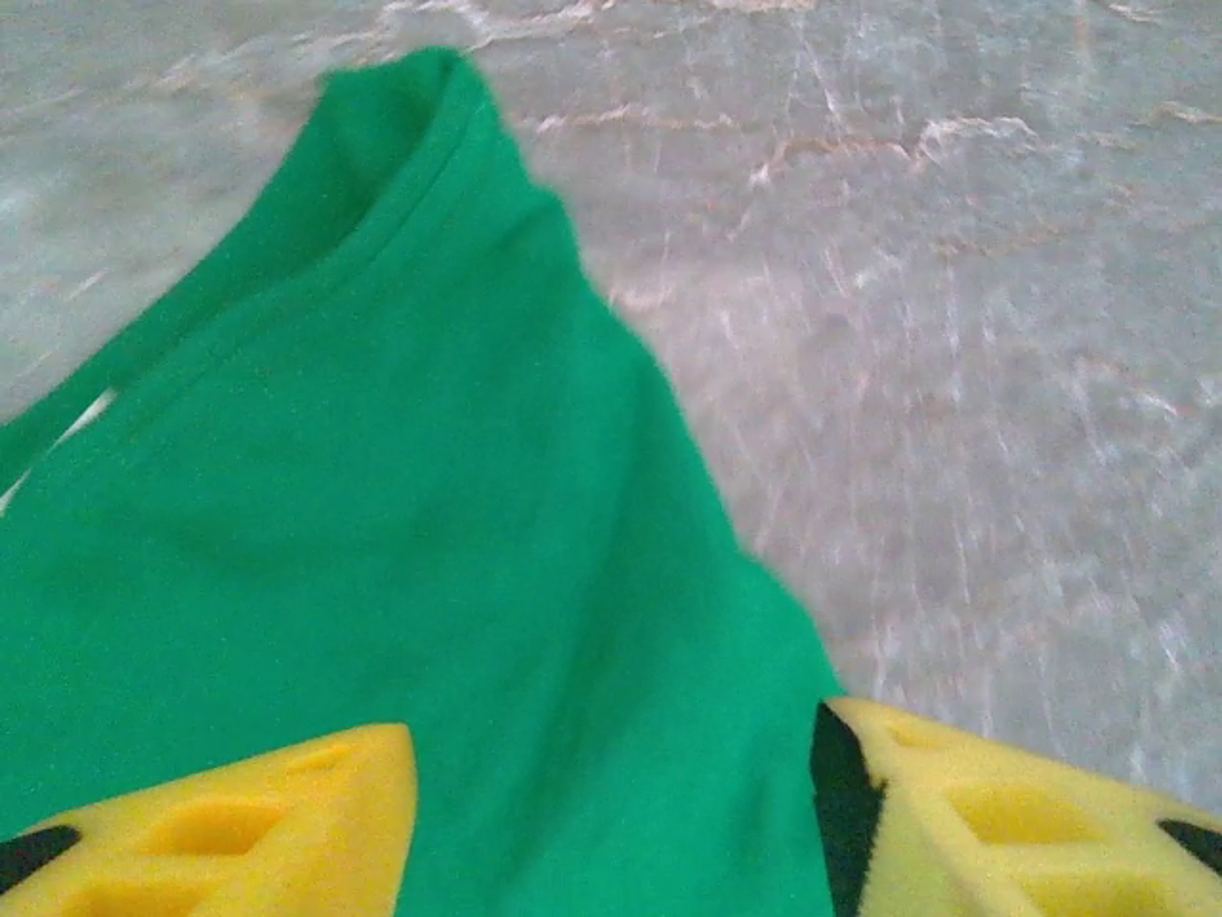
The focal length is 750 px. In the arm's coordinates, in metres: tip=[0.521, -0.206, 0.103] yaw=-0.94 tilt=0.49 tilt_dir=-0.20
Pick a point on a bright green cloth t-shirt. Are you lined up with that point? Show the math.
Bright green cloth t-shirt: at (388, 482)
Spot straight below the gripper: (482, 576)
Offset right in the picture ≈ -0.019 m
Offset up in the picture ≈ 0.023 m
Picture right, in the arm's axes = (cos(yaw), sin(yaw)) = (cos(-0.94), sin(-0.94)) = (0.590, -0.808)
Picture up, in the arm's axes = (-sin(yaw), cos(yaw)) = (0.808, 0.590)
Move = offset right * picture right + offset up * picture up = -0.019 * (0.590, -0.808) + 0.023 * (0.808, 0.590) = (0.007, 0.029) m
New position = tip + move = (0.521, -0.206) + (0.007, 0.029) = (0.528, -0.177) m
Distance to move = sqrt(0.007^2 + 0.029^2) = 0.030 m
Lined up (within 0.02 m)? 0.030 >= 0.02, so no
